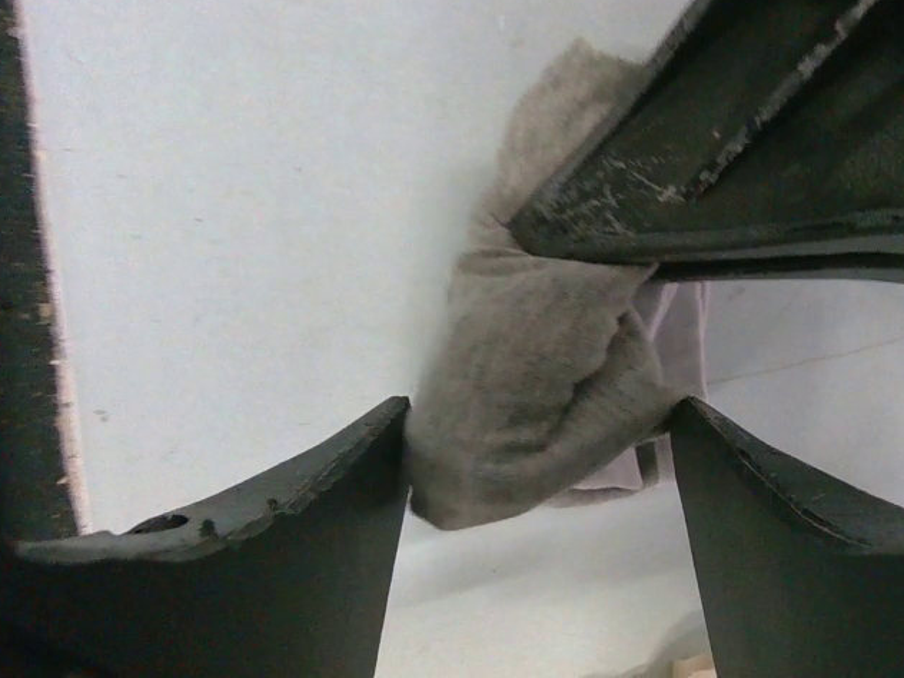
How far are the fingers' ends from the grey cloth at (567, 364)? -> 3.4 centimeters
